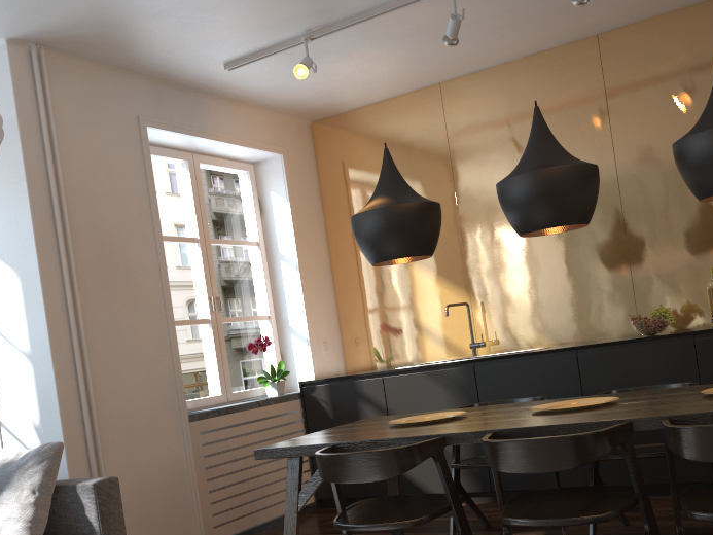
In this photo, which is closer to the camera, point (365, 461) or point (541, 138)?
point (365, 461)

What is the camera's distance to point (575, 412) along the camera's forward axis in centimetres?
358

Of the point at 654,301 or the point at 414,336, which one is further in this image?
the point at 414,336

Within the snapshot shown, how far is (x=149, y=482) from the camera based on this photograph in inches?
187

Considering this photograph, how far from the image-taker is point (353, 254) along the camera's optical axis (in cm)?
679

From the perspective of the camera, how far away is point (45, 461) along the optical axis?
12.3ft

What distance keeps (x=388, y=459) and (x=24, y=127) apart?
8.34 feet

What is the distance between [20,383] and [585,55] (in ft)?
13.1

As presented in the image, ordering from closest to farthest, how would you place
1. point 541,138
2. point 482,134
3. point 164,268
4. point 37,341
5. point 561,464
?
1. point 561,464
2. point 541,138
3. point 37,341
4. point 164,268
5. point 482,134

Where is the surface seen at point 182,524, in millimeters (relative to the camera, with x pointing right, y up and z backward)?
(-970, -1431, -4925)

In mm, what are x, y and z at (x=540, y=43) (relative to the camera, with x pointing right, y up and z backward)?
(1148, 1391, -5984)

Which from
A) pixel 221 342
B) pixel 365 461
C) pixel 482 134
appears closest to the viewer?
pixel 365 461

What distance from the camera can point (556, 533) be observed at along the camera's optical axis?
4478 millimetres

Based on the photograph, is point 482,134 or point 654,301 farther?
point 482,134

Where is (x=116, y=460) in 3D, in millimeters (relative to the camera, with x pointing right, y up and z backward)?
(-1242, -996, -4579)

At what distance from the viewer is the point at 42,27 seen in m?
4.42

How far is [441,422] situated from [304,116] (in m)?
3.44

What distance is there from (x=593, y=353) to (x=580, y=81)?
72.1 inches

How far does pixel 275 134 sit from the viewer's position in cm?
651

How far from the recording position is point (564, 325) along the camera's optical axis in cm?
603

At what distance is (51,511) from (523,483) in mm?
2839

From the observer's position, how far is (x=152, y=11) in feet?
14.7

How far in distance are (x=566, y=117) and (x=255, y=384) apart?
47337 millimetres
